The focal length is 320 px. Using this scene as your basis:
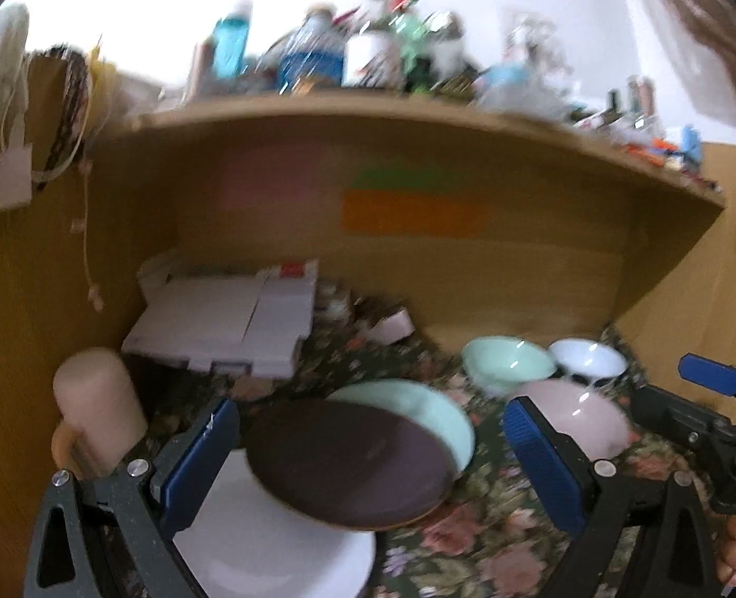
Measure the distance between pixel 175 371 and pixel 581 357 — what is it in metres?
0.635

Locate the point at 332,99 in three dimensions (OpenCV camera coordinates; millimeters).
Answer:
(-25, -142, 198)

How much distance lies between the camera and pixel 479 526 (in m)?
0.229

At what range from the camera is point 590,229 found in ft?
1.482

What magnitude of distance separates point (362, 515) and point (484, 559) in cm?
11.5

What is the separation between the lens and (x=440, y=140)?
32.9 centimetres

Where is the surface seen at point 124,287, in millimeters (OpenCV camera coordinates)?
(-287, -16, 301)

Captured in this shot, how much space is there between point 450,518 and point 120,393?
31.4 centimetres

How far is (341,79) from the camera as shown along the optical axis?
228mm

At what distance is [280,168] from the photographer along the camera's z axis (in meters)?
0.415

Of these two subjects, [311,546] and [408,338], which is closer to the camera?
[311,546]

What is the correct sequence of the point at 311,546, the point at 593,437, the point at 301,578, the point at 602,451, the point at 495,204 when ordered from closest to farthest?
1. the point at 301,578
2. the point at 311,546
3. the point at 602,451
4. the point at 593,437
5. the point at 495,204

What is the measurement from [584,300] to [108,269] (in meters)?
0.725

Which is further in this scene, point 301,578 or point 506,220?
point 506,220

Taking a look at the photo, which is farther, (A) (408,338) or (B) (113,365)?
(A) (408,338)

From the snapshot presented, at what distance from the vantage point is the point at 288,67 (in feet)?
0.730

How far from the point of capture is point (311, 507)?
0.216 meters

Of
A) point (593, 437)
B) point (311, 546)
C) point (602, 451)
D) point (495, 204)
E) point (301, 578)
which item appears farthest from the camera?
point (495, 204)

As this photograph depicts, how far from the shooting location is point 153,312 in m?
0.326

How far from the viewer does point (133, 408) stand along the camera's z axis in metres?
0.223

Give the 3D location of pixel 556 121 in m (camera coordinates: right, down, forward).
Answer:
(0.142, -0.137, 0.188)

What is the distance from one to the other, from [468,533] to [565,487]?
233 mm

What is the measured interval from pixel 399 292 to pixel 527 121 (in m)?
0.324
